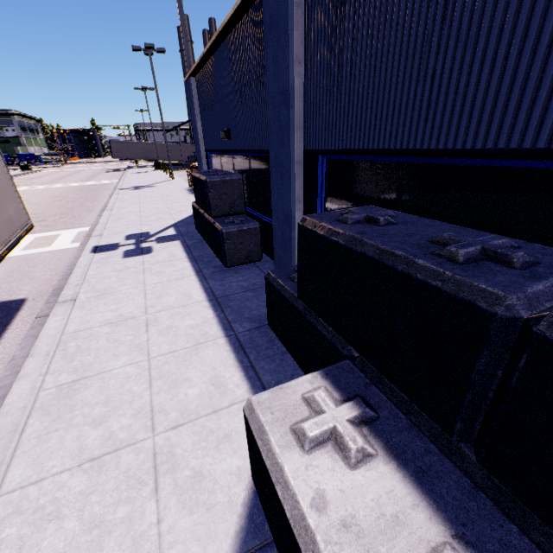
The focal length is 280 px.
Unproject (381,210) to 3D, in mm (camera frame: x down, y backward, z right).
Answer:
(-620, -2592, 984)

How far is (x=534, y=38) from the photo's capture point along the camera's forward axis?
181 centimetres

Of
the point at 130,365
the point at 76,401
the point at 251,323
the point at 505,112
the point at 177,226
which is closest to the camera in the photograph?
the point at 505,112

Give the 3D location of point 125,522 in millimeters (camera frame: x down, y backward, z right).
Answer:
(1926, -2166, -1181)

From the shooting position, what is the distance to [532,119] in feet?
6.23

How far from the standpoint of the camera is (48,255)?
8.75 m

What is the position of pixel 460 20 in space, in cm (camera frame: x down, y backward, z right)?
(-201, -216, 144)

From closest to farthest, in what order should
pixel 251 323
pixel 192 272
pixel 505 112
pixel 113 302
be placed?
pixel 505 112, pixel 251 323, pixel 113 302, pixel 192 272

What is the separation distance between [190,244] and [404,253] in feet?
24.4

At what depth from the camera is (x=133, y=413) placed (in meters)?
3.06

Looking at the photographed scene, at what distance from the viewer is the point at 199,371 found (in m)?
3.59

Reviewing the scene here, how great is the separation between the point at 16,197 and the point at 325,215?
665 cm

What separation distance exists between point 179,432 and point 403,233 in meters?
2.84

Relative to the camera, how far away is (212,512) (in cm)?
220

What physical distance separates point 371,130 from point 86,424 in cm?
453

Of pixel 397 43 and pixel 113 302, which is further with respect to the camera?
pixel 113 302

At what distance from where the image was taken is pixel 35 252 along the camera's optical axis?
29.6ft

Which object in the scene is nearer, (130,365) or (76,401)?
(76,401)

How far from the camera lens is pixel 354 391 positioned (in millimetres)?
2018

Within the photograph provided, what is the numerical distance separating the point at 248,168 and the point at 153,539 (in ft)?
23.9

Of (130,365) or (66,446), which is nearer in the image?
(66,446)

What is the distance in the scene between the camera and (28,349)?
444 cm

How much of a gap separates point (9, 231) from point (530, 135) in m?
7.42
